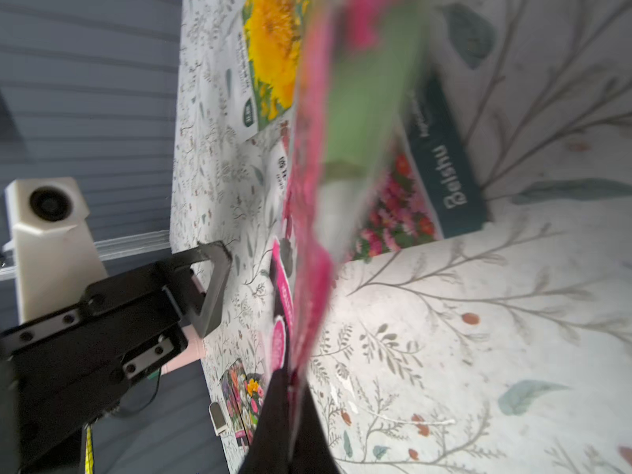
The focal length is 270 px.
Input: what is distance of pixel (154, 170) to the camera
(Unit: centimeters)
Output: 66.3 centimeters
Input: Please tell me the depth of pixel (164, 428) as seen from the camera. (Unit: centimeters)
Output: 71.1 centimeters
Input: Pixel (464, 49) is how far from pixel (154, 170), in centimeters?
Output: 73.9 centimeters
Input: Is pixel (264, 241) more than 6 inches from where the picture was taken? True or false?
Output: true
